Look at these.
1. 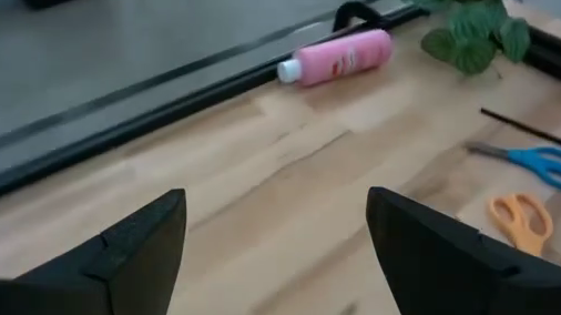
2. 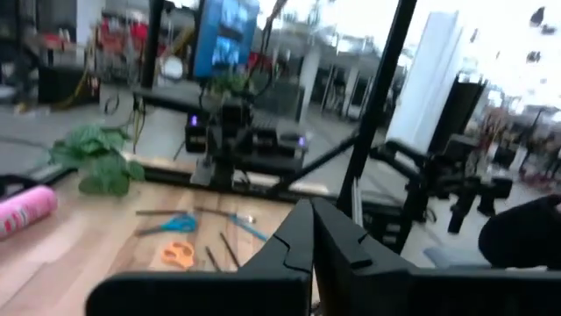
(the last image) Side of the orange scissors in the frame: left.
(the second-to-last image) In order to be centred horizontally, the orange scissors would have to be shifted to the left.
